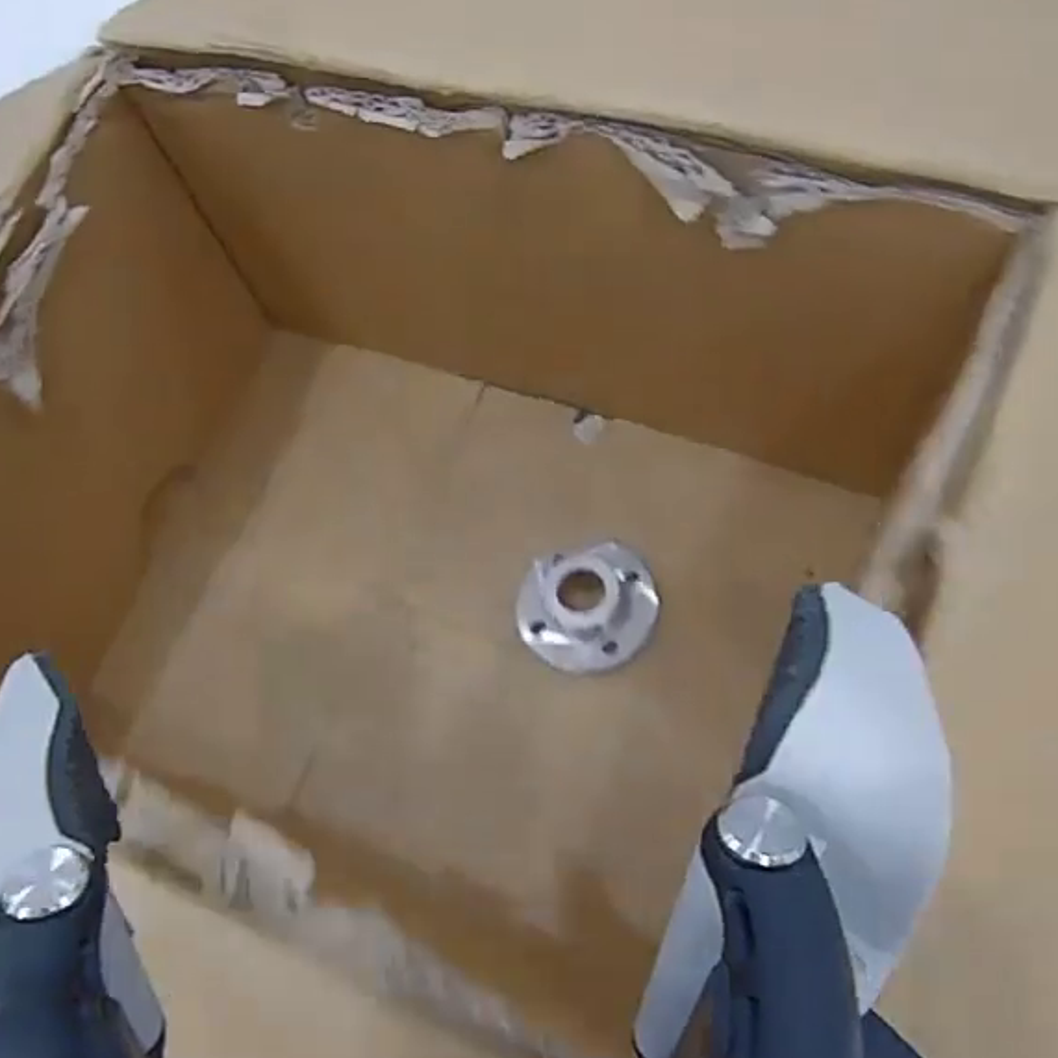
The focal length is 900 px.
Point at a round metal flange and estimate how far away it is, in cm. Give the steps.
Position in the image: (586, 610)
Edges: (518, 626), (657, 594)
Apparent span = sqrt((657 - 518)^2 + (626 - 594)^2) = 143 px
Physical span: about 5.8 cm
Depth = focal length * physical span / apparent span = 900 * 5.8 / 143 = 36.5 cm
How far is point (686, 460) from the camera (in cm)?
37.5
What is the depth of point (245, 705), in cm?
38.6
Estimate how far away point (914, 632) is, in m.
0.194
